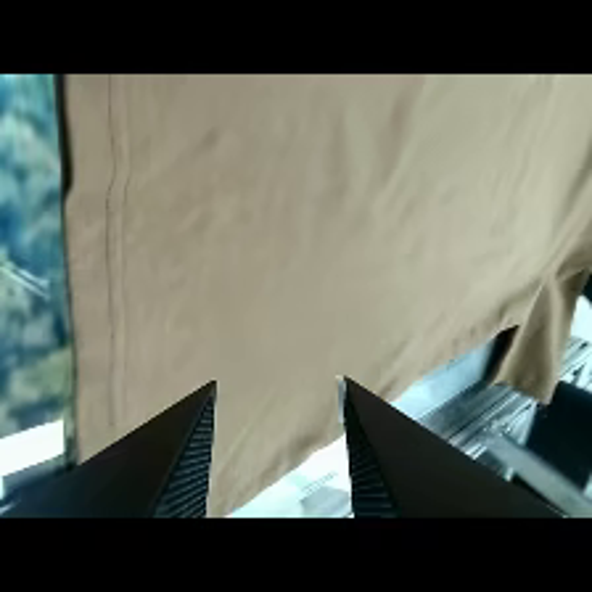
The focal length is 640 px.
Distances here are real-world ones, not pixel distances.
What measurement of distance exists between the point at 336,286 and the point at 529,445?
1.584 ft

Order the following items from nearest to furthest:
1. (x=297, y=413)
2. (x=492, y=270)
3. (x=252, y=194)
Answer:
(x=252, y=194) < (x=297, y=413) < (x=492, y=270)

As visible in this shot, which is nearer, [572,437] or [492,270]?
[492,270]

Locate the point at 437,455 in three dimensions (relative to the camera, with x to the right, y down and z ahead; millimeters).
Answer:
(21, 20, 84)

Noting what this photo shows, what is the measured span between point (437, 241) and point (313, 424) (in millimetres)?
125

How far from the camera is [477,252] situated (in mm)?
412

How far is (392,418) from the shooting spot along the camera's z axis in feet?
0.315

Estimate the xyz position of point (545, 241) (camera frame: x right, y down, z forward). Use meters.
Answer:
(0.218, -0.052, 0.512)

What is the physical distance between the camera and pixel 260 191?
23.2 cm

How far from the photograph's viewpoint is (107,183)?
18.2 cm

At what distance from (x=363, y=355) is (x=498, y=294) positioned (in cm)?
17.5

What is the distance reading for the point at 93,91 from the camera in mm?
167

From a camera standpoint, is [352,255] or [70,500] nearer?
[70,500]

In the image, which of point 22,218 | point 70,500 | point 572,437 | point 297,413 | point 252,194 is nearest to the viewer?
point 70,500

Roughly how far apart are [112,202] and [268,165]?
6.6cm

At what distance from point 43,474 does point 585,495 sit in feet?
1.421

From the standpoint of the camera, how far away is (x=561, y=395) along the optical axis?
0.681 meters

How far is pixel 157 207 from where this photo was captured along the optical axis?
19.9cm

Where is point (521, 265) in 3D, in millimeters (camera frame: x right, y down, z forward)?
(190, -31, 489)

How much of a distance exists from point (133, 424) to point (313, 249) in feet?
0.341

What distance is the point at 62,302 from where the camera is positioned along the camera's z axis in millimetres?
187

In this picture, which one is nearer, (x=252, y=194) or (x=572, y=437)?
(x=252, y=194)

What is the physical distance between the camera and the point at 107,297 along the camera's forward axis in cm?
19.9
